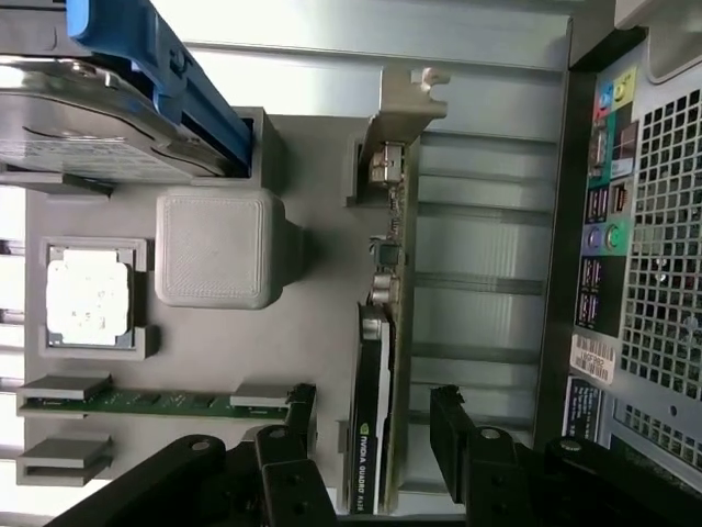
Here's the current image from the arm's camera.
The green memory stick at 166,400 and the slatted table at 483,220 sit about 20.2 cm from each other.
Between the processor chip at 90,300 and the open computer case at 647,275, the one more in the foreground is the open computer case.
In this photo, of the gpu at 385,290 and the slatted table at 483,220, the one closer to the camera is the gpu.
The distance between the lens and the green memory stick at 166,400 is 23.3 cm.
The grey holder tray at 318,177 has a depth from the camera of 24.0 cm.
The processor chip at 90,300 lies at a distance from the gpu at 385,290 of about 16.3 cm.
The picture puts the hard drive at 100,122 at a depth of 11.9 cm.
